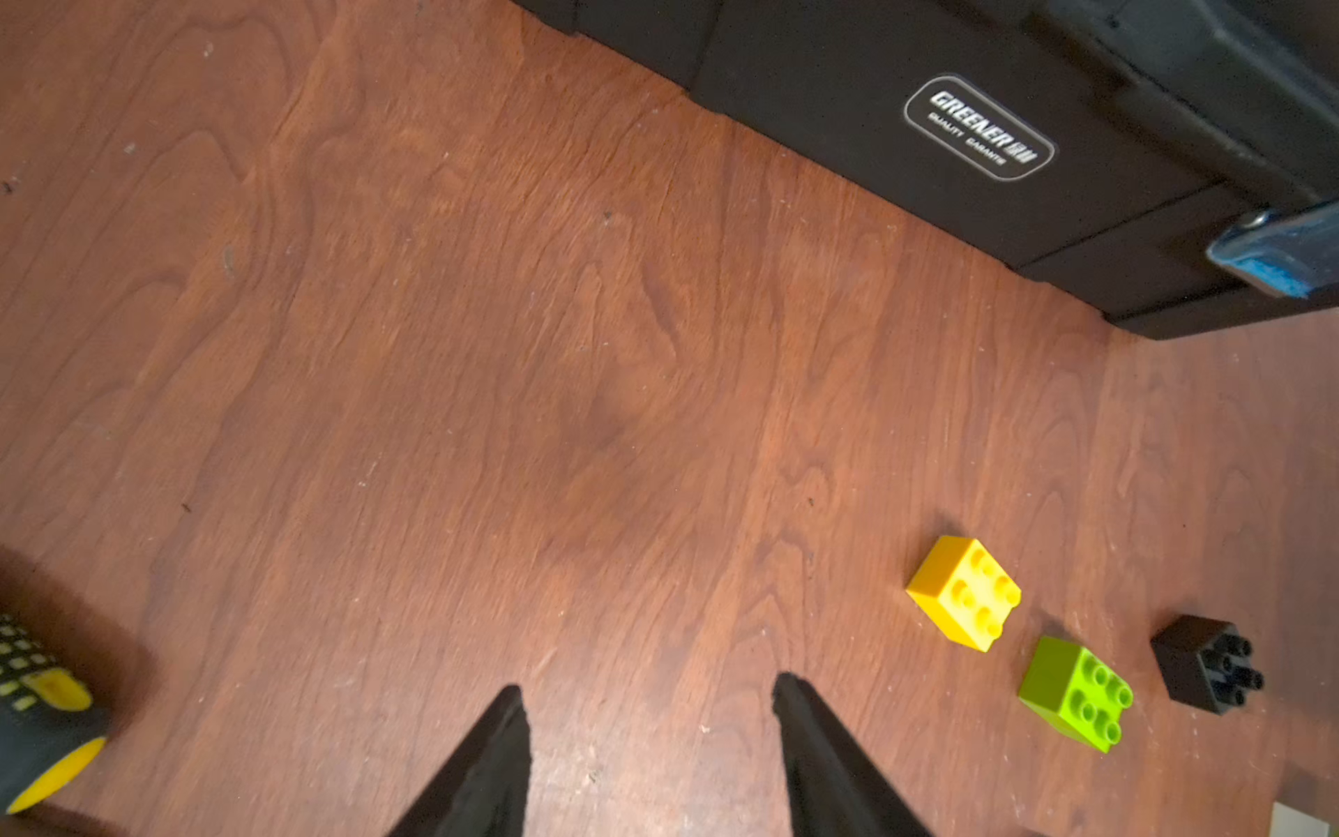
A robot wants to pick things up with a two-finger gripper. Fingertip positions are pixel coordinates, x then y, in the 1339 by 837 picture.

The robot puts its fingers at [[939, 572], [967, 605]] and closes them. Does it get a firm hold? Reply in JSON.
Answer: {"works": false, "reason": "too_narrow"}

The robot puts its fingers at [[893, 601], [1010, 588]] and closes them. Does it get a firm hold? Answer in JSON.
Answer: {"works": true}

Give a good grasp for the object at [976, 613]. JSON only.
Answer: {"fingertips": [[890, 547], [1008, 637]]}

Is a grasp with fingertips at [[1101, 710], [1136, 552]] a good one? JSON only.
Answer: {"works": false, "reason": "slips"}

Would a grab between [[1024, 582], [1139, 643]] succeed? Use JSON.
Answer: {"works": false, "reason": "misses"}

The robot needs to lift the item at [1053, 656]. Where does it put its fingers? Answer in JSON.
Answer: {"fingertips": [[1045, 754], [1086, 631]]}

